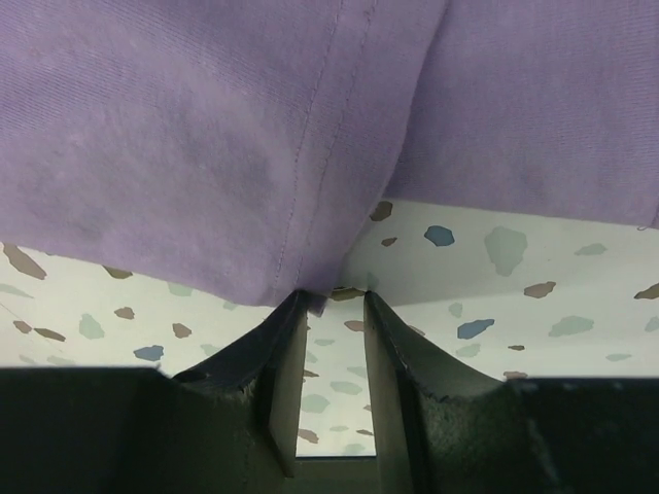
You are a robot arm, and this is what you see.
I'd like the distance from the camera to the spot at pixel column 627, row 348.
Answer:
approx. 153 millimetres
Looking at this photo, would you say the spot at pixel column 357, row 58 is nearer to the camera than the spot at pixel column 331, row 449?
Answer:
yes
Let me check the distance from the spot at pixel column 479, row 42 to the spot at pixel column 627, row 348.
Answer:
approx. 132 millimetres
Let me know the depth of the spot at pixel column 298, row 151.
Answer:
approx. 103 millimetres
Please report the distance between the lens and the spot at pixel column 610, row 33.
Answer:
approx. 83 millimetres
